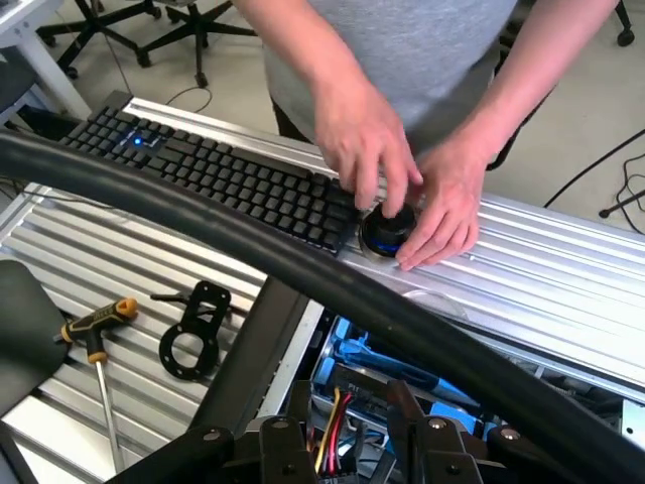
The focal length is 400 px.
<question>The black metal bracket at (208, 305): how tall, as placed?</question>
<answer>It's 0.049 metres tall.</answer>
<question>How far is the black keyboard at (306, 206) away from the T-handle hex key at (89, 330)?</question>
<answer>Straight line: 0.284 metres.</answer>
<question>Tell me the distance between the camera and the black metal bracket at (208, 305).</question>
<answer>Depth: 0.429 metres.</answer>
